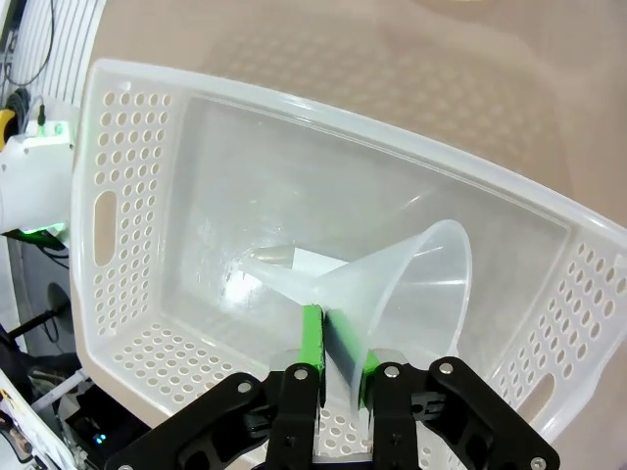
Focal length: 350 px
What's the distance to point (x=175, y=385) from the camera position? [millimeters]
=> Roughly 228 millimeters from the viewpoint.
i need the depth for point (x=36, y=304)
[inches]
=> Approximately 78.8 inches.
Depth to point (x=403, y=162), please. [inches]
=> Looks like 7.4 inches.
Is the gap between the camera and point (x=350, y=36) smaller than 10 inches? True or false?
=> True.
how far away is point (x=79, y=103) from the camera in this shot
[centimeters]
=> It's 42.9 centimeters away.
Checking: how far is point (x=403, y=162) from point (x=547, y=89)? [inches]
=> Straight line: 3.6 inches.
